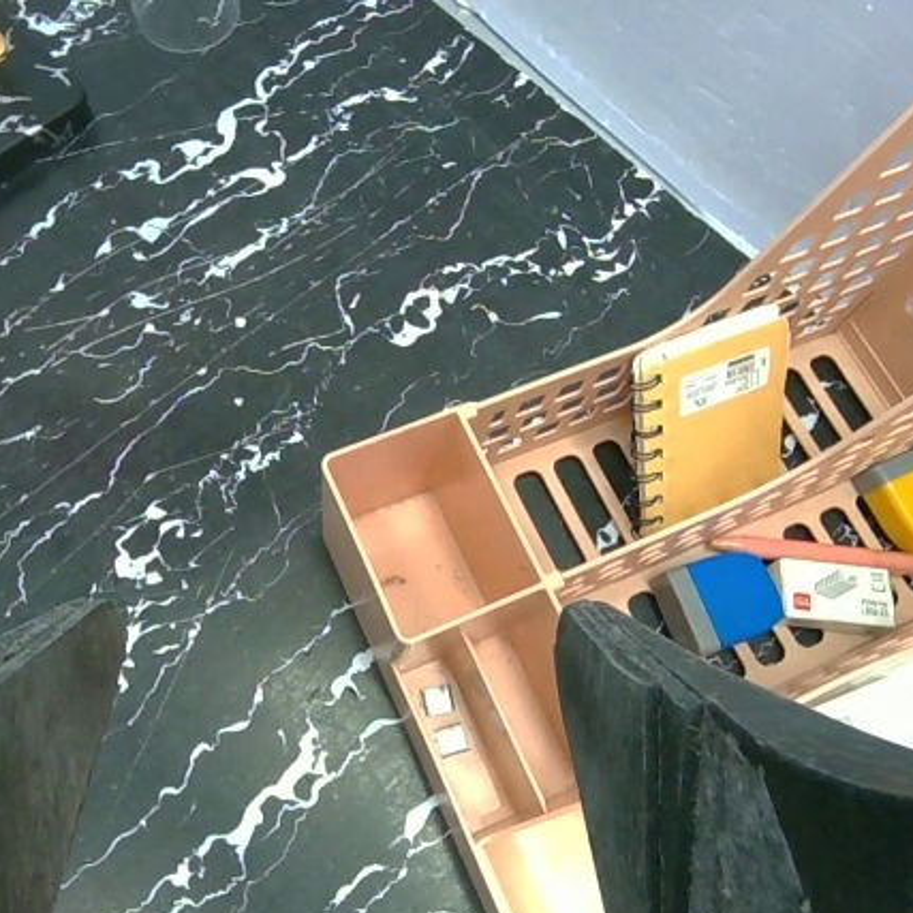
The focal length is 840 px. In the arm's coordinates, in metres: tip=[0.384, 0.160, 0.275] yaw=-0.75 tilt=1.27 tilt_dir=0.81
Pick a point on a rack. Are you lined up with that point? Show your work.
Rack: pixel (475, 518)
Spot straight below the gripper: (322, 768)
Error right in the image ≈ 0.067 m
Error up in the image ≈ 0.102 m
Image right, in the arm's axes = (cos(yaw), sin(yaw)) = (cos(-0.75), sin(-0.75)) = (0.732, -0.682)
Image up, in the arm's axes = (-sin(yaw), cos(yaw)) = (0.682, 0.732)
Move = error right × image right + error up × image up = 0.067 × (0.732, -0.682) + 0.102 × (0.682, 0.732) = (0.119, 0.029) m
Goal = tip + move = (0.384, 0.160) + (0.119, 0.029) = (0.503, 0.189) m
Distance to move = √(0.119² + 0.029²) = 0.122 m
Lined up (within 0.02 m)? 0.122 ≥ 0.02, so no
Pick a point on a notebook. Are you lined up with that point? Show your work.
Notebook: pixel (708, 385)
Spot straight below the gripper: (322, 768)
Error right in the image ≈ 0.173 m
Error up in the image ≈ 0.159 m
Image right, in the arm's axes = (cos(yaw), sin(yaw)) = (cos(-0.75), sin(-0.75)) = (0.732, -0.682)
Image up, in the arm's axes = (-sin(yaw), cos(yaw)) = (0.682, 0.732)
Move = error right × image right + error up × image up = 0.173 × (0.732, -0.682) + 0.159 × (0.682, 0.732) = (0.235, -0.002) m
Goal = tip + move = (0.384, 0.160) + (0.235, -0.002) = (0.619, 0.158) m
Distance to move = √(0.235² + (-0.002)²) = 0.235 m
Lined up (within 0.02 m)? 0.235 ≥ 0.02, so no
